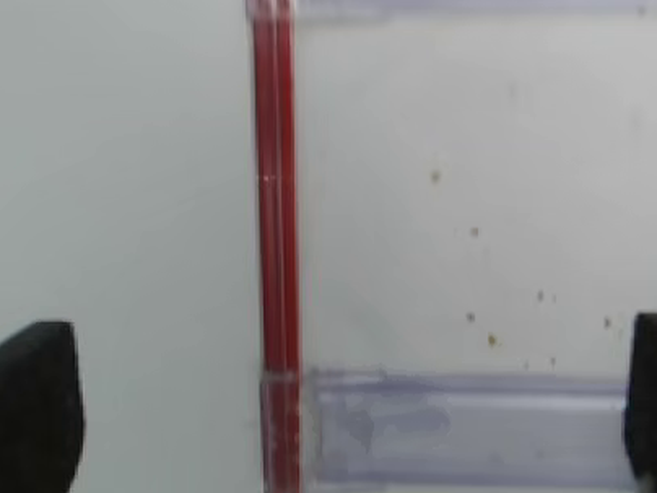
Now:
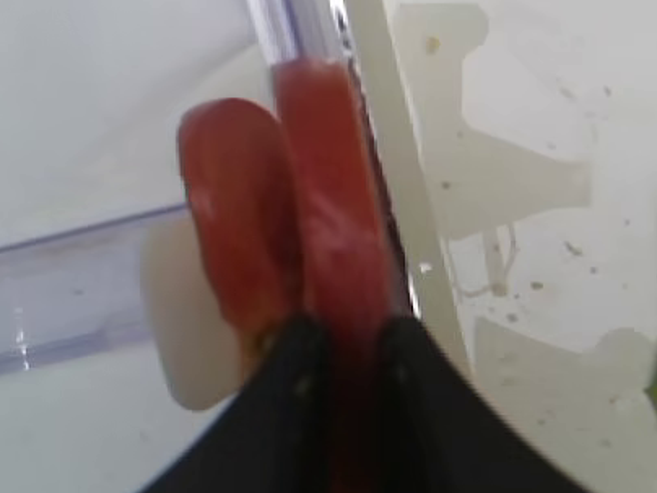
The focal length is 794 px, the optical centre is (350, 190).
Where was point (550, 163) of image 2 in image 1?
out of view
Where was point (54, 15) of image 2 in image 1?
out of view
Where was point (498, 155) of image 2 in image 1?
out of view
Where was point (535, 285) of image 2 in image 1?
out of view
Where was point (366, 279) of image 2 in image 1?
moved
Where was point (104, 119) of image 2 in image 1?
out of view
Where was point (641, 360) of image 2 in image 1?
out of view
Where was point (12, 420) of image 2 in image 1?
[506, 73]
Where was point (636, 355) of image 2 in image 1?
out of view
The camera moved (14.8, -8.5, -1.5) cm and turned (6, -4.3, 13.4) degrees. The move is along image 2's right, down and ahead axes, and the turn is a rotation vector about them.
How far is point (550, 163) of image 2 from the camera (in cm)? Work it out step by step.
In image 1: out of view, so can't triangulate
Depth by eye: about 20.1 cm
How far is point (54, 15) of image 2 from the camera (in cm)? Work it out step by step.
In image 1: out of view, so can't triangulate
Depth by eye: about 20.4 cm
